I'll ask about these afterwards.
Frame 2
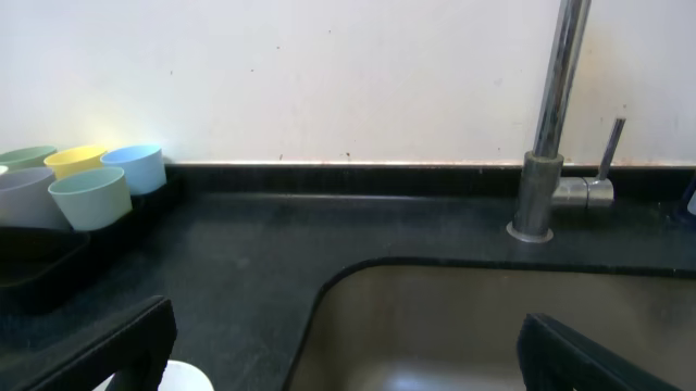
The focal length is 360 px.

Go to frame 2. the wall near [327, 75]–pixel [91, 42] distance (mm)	331
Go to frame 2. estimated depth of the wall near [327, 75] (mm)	453
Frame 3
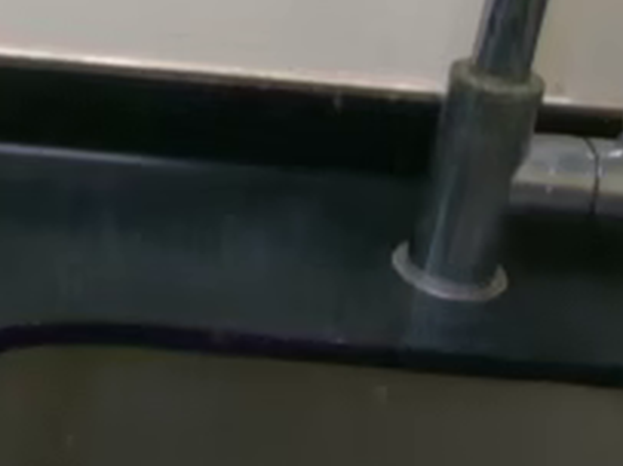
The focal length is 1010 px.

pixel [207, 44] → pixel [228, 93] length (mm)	27
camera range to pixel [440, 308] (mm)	426
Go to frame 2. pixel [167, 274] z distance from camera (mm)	380
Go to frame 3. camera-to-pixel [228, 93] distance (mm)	484
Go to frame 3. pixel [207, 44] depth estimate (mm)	484
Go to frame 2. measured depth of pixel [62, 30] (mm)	481
